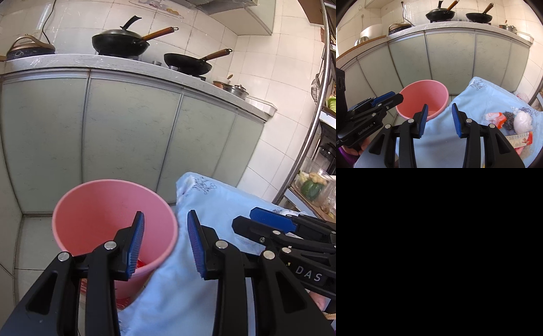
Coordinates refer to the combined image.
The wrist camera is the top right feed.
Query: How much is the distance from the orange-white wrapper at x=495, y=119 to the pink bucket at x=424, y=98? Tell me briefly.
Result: Looks like 36.4 centimetres.
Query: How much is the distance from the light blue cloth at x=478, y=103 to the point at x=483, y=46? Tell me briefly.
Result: Looks like 51.4 centimetres.
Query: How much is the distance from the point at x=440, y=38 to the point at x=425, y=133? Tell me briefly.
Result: Looks like 60.5 centimetres.
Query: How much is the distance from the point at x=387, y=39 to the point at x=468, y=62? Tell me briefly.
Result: Looks like 78.1 centimetres.
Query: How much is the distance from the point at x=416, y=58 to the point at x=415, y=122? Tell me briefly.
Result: Looks like 66.9 centimetres.
